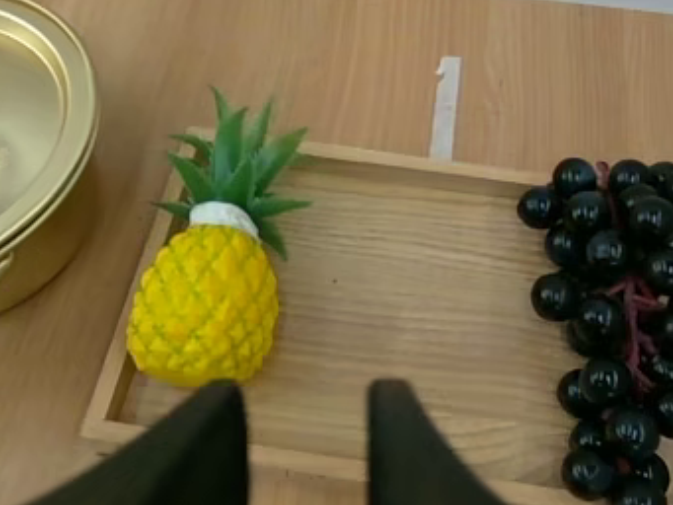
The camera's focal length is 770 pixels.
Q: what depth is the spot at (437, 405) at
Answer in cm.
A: 33.6 cm.
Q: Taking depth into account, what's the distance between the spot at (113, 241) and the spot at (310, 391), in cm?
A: 13.1 cm.
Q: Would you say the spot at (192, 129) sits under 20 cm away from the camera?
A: Nope.
